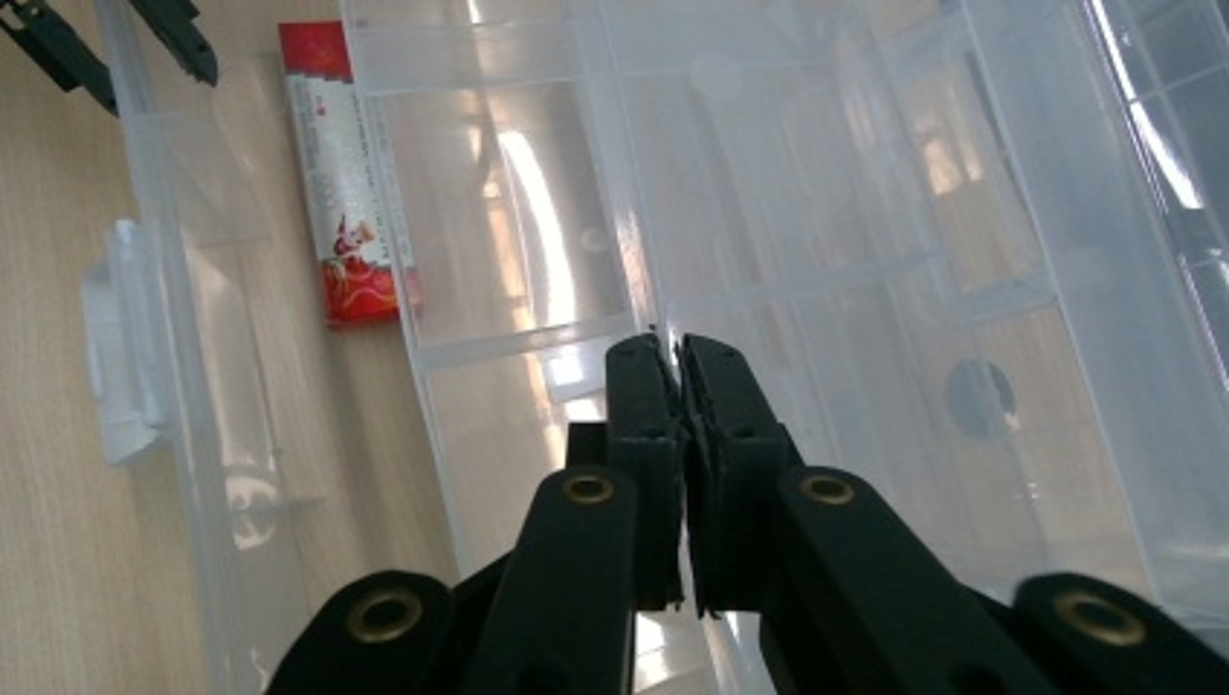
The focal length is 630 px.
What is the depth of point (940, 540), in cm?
30.8
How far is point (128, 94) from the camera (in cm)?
18.9
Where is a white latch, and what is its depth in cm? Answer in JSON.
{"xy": [128, 279], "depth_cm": 18.2}
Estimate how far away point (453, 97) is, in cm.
30.7
